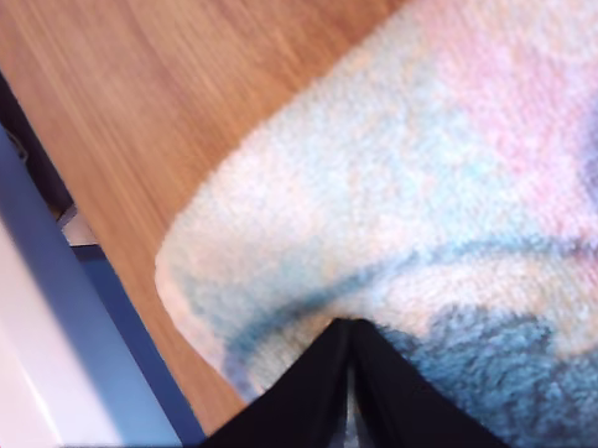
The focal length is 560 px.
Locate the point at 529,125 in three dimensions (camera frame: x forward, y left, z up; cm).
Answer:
(10.8, -4.6, 2.0)

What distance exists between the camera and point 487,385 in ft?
0.379

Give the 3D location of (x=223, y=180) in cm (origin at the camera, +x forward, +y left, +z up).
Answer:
(14.7, 2.0, 1.1)

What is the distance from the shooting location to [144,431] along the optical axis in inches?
7.58

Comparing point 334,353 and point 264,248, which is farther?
point 264,248

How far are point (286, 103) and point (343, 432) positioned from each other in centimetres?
7.7

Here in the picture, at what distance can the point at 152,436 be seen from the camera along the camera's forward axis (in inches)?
7.63

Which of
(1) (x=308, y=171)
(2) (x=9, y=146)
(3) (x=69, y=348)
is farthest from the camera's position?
(2) (x=9, y=146)

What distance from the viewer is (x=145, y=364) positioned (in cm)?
20.9

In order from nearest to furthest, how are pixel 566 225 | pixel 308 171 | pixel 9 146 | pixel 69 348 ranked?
1. pixel 566 225
2. pixel 308 171
3. pixel 69 348
4. pixel 9 146

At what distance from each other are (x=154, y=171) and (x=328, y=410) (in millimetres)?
94

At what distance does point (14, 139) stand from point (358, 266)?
165mm

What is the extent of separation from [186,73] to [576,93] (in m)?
0.098

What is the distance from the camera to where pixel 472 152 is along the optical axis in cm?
11.4

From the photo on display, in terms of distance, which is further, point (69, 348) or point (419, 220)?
point (69, 348)

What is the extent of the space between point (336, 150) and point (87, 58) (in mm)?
87

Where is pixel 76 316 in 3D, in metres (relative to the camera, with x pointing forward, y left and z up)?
(0.201, 0.077, -0.032)

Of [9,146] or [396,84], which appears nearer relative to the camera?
[396,84]

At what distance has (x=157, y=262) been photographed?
16.0cm

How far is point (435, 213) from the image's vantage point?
0.119 metres

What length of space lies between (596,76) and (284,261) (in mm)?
79

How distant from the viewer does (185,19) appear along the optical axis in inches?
5.95

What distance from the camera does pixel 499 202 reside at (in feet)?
0.367
